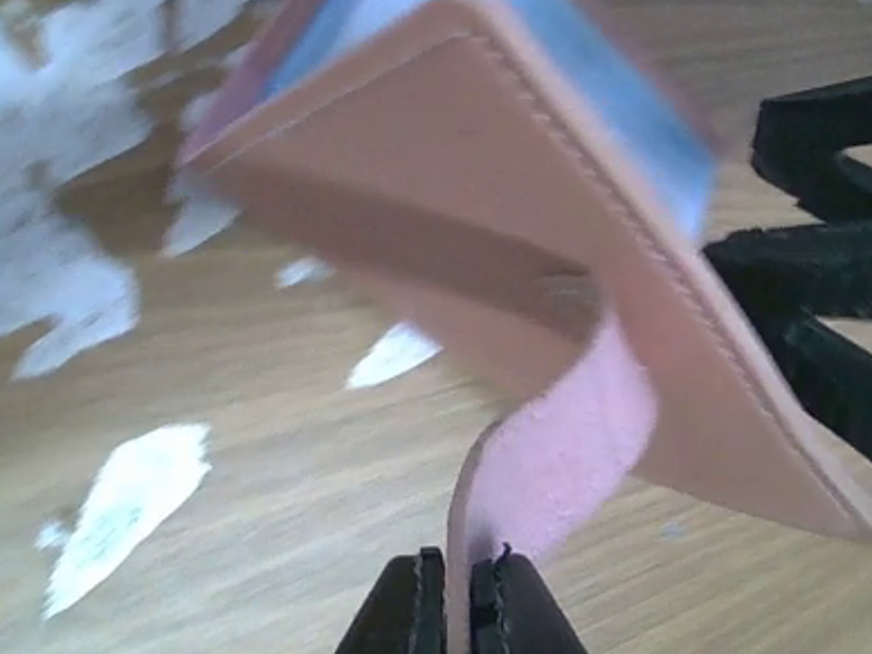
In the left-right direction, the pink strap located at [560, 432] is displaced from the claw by 1.2 cm right.
